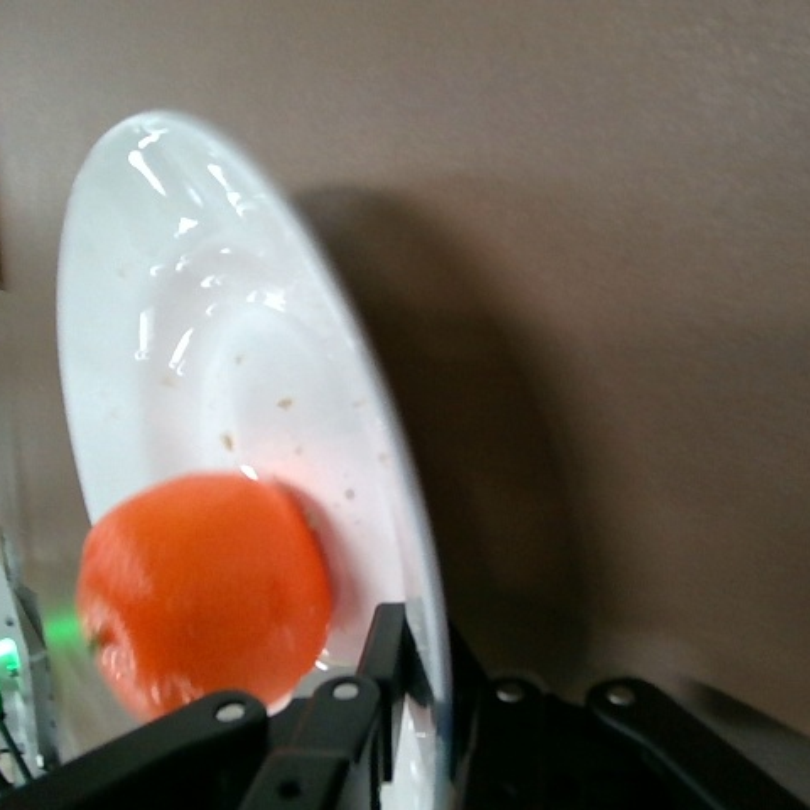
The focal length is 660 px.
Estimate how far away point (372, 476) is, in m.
0.18
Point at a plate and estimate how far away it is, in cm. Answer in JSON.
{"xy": [213, 346], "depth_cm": 22.6}
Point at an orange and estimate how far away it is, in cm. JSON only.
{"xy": [201, 589], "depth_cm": 17.6}
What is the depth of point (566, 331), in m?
0.14
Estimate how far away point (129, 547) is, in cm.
17.8
